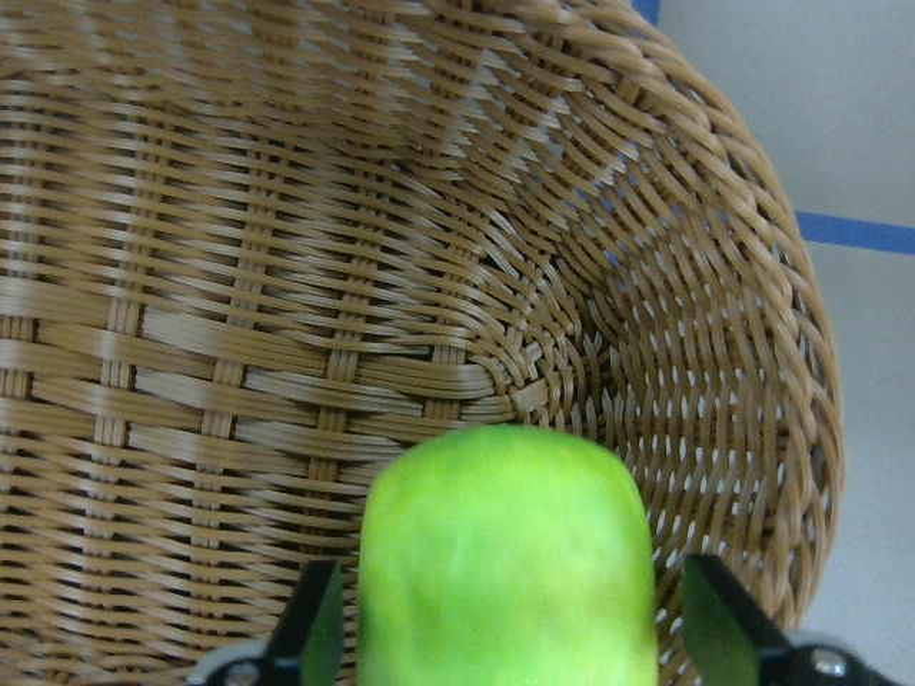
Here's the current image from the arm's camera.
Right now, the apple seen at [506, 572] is 0.02 metres from the gripper tips.
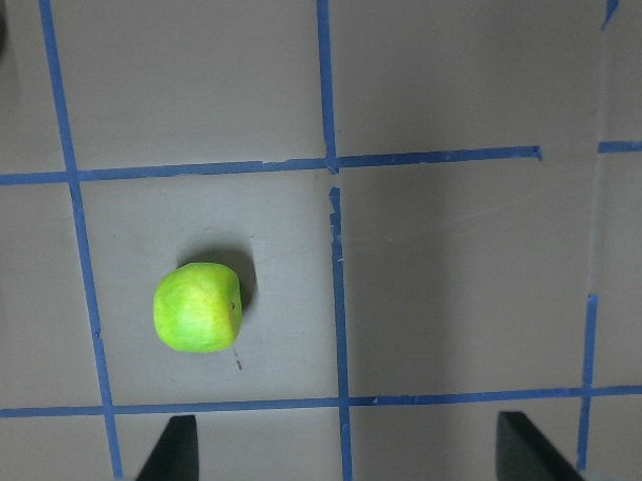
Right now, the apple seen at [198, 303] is 0.26 metres from the gripper tips.
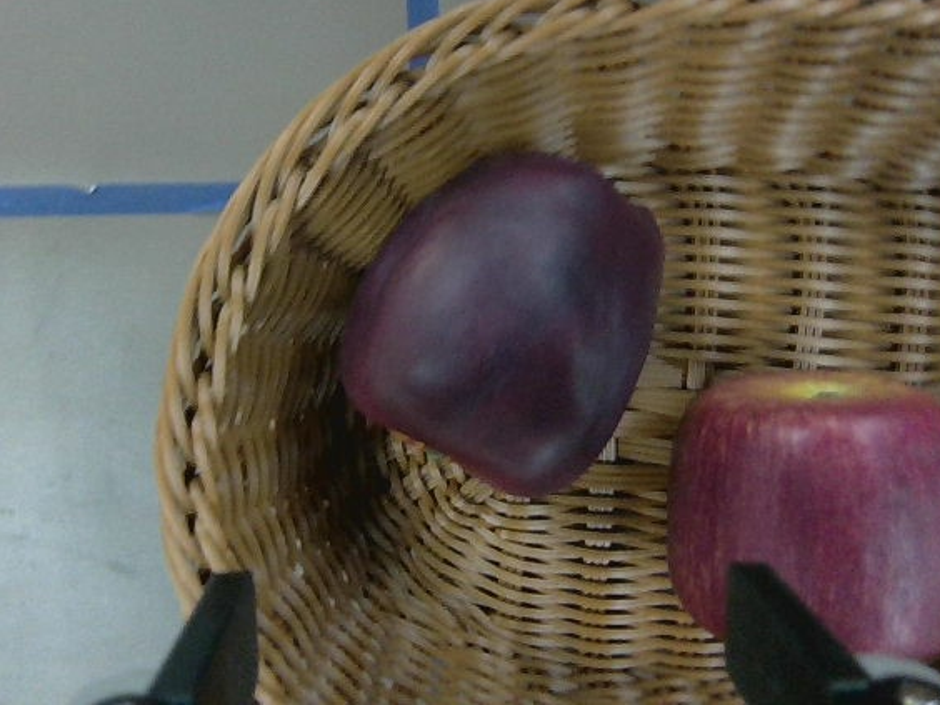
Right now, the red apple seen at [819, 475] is 0.09 metres from the gripper tips.
